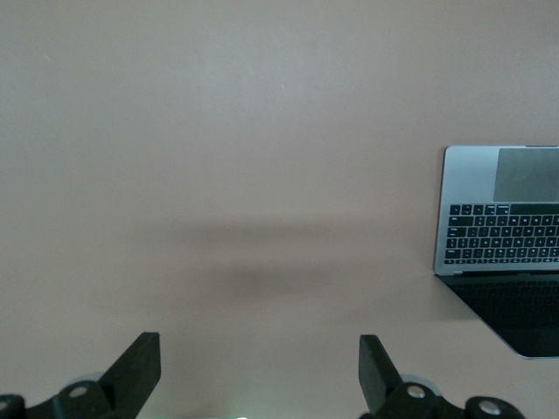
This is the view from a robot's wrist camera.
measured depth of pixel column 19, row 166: 49 cm.
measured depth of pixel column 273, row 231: 53 cm.
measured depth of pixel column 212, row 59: 48 cm.
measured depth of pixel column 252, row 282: 55 cm.
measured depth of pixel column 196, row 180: 51 cm.
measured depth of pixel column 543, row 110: 51 cm.
